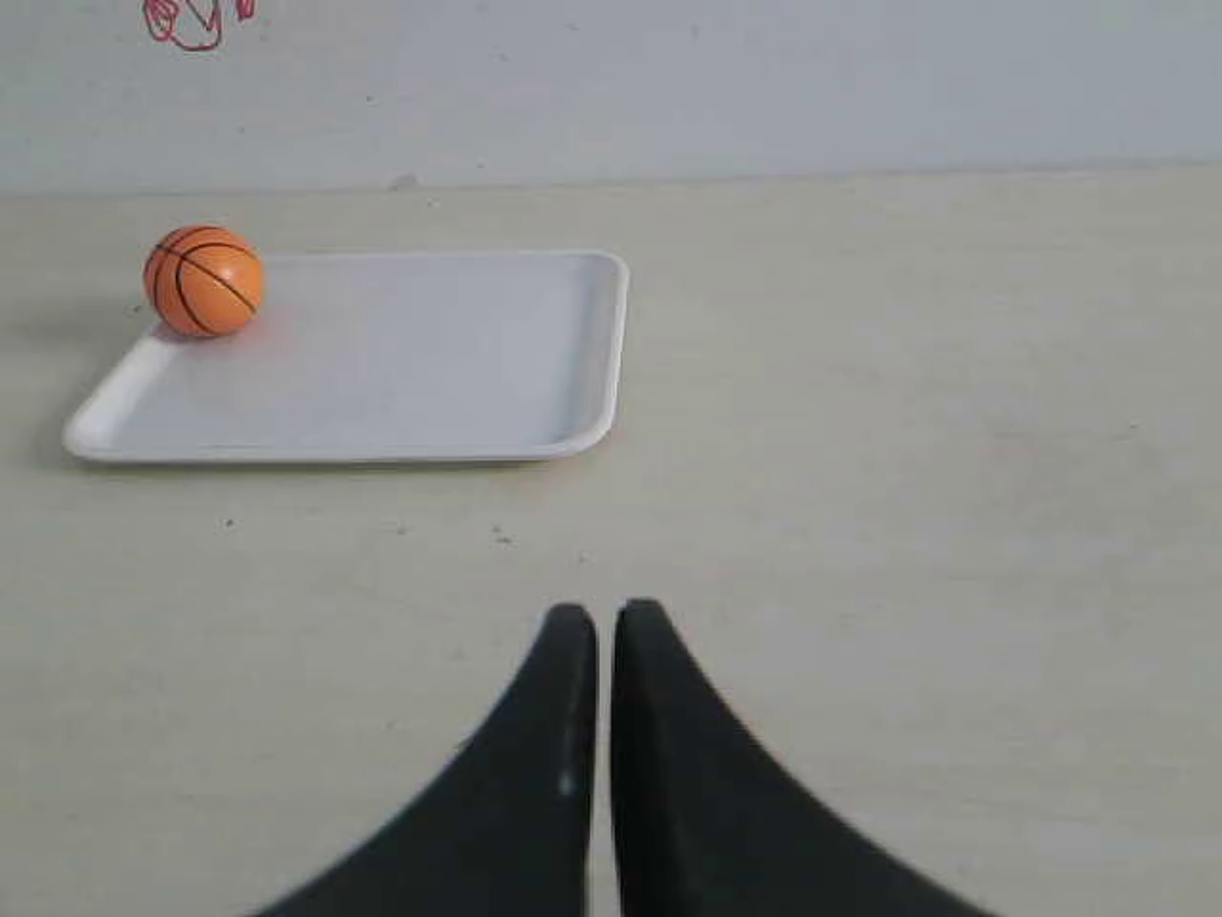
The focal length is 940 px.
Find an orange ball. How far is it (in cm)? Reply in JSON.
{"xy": [201, 272], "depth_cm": 48.3}
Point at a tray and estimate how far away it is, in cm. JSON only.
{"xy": [375, 358], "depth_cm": 49.3}
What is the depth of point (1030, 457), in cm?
39.8
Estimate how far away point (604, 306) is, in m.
0.520
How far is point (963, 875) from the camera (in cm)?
26.2
